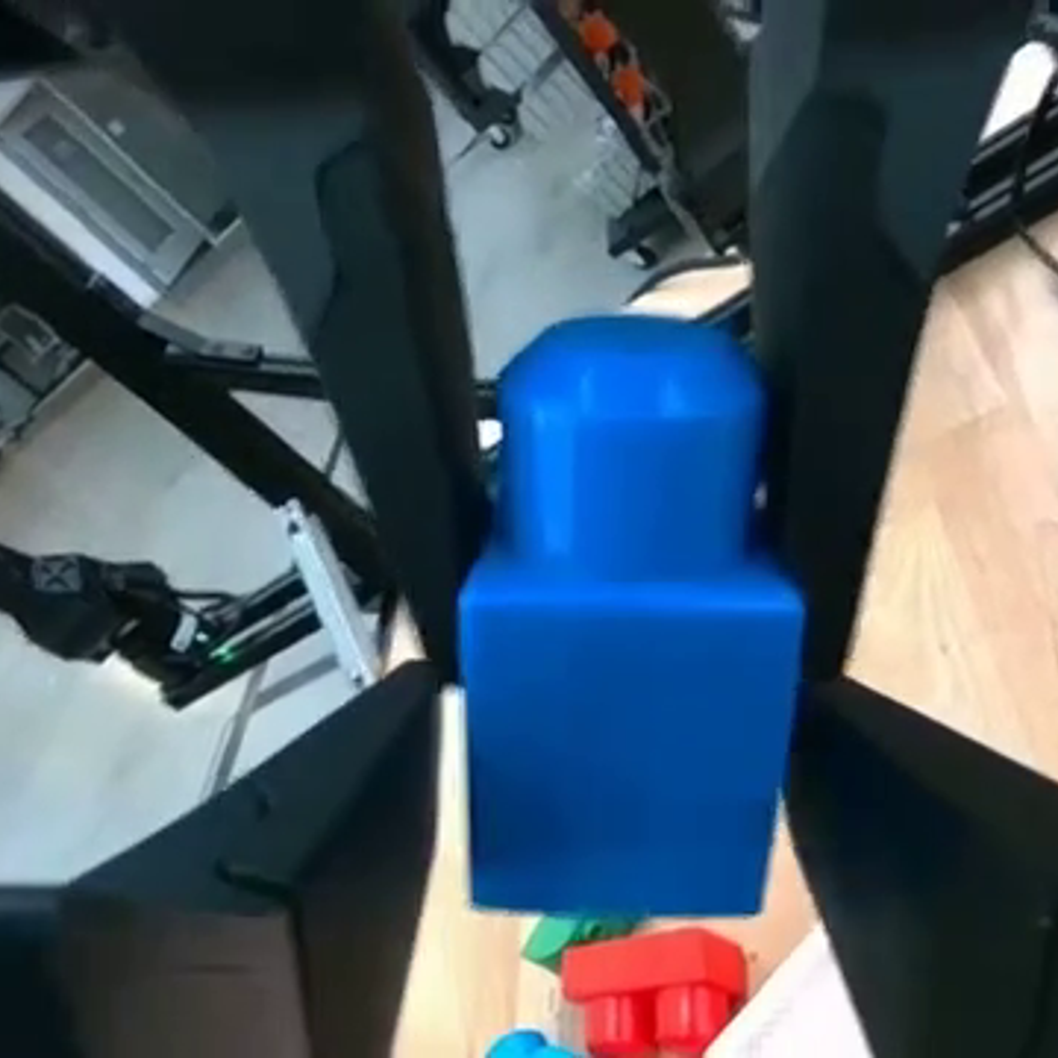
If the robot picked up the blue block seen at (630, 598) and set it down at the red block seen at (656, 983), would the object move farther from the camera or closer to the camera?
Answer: Farther.
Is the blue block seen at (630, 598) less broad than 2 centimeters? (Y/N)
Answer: N.
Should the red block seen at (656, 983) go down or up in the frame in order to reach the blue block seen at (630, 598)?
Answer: Up.
